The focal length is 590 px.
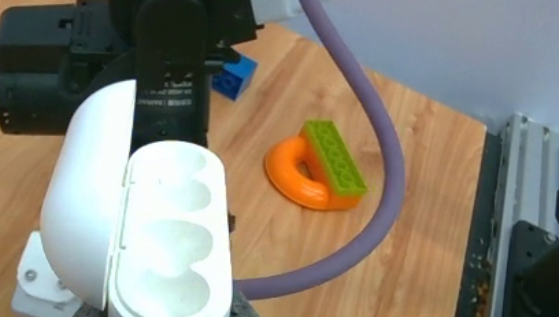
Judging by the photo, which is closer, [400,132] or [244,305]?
[244,305]

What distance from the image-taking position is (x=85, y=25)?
0.311 meters

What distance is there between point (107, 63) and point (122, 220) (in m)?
0.210

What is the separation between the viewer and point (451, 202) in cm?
67.7

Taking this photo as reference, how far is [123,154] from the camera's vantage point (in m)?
0.115

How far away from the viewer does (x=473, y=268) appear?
24.72 inches

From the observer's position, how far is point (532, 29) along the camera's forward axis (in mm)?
785

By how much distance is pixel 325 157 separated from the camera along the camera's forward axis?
0.606 m

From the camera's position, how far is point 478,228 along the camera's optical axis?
0.675 metres

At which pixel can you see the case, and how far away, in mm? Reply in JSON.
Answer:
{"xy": [166, 254], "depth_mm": 112}

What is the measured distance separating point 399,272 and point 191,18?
381 mm

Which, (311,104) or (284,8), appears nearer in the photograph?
(284,8)

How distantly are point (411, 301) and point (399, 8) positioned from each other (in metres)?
0.405

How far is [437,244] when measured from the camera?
62.2 cm

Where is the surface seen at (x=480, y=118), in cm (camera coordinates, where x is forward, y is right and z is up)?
(86.9, 26.5, 5.0)

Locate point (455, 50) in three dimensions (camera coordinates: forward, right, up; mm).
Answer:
(822, 217, 134)

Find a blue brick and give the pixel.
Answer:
[237,73]

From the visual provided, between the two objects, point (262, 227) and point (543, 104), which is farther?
point (543, 104)

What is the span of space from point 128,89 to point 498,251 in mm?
589
